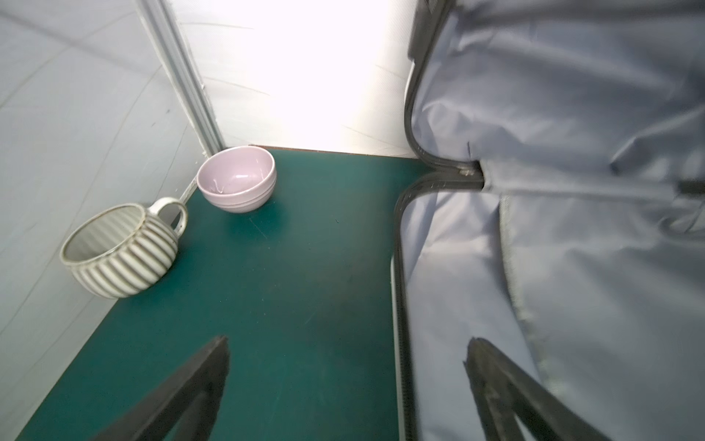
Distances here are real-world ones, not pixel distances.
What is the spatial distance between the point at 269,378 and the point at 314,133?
15.93 inches

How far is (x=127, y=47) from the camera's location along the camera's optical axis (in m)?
0.350

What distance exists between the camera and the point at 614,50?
0.877ft

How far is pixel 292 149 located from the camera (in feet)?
1.724

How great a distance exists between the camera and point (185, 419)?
3.16 inches

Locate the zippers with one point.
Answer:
[399,267]

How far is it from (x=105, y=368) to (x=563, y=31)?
58.8 cm

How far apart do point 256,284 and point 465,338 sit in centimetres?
25.7

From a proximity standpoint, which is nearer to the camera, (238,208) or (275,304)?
(275,304)

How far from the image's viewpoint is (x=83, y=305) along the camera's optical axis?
0.958 ft

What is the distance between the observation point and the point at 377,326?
0.282 metres

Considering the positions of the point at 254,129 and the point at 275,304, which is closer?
the point at 275,304

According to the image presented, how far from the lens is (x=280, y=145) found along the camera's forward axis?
0.536 meters

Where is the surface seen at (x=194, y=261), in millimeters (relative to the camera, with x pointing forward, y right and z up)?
(345, -217, -59)

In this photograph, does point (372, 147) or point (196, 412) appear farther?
point (372, 147)

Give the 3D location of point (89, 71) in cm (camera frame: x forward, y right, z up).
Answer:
(30.9, -32.9, 17.1)

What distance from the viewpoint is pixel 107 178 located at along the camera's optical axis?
0.335 meters

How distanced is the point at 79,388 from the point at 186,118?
393 mm
